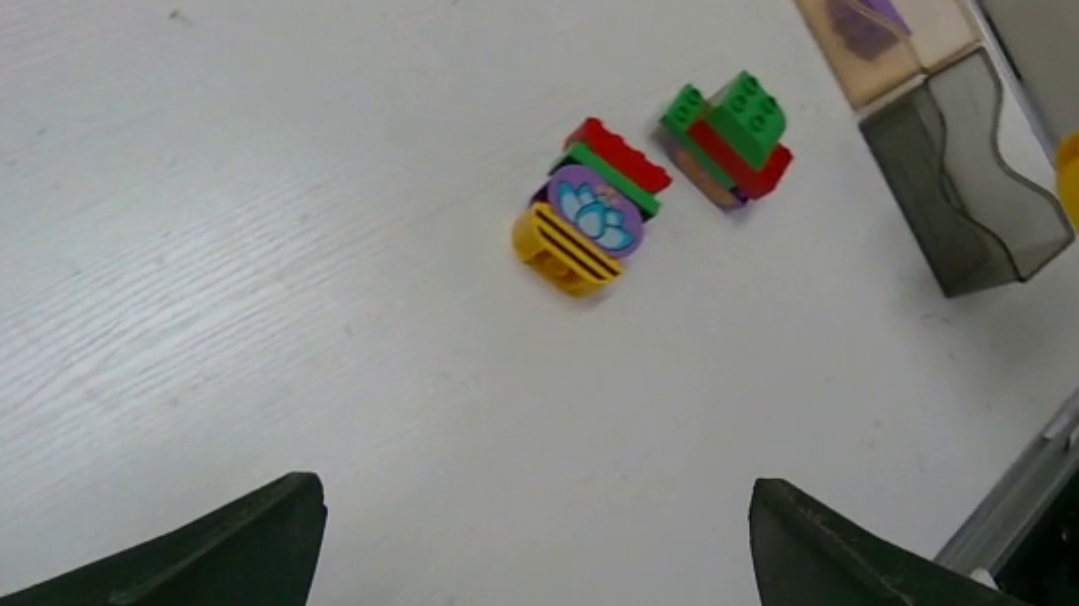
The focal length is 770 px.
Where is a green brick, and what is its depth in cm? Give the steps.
Position in the image: (746, 114)
Endpoints: (722, 89), (774, 145)
Size in pixels = sqrt((774 - 722)^2 + (145 - 89)^2) = 76 px
True size: about 4.5 cm
Depth = focal length * true size / size in pixels = 770 * 4.5 / 76 = 45.6 cm
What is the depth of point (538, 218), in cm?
42.2
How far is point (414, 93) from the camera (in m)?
0.433
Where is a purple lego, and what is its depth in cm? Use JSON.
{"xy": [864, 36], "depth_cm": 55.9}
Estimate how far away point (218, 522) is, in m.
0.116
